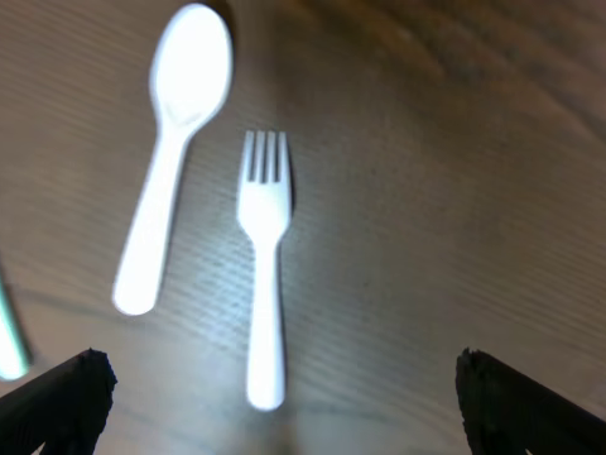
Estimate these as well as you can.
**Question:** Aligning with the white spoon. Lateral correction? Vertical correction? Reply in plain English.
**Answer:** Correction is 3.9 cm left and 5.5 cm up.

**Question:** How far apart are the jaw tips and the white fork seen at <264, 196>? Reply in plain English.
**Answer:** approx 11.2 cm

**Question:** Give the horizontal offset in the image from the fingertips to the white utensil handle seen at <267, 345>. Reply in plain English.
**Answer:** 0.7 cm left, approximately.

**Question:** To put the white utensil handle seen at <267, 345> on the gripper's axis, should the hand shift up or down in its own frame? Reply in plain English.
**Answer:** It's down in the gripper's frame.

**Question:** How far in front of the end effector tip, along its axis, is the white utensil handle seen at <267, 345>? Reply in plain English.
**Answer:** 10.7 cm ahead.

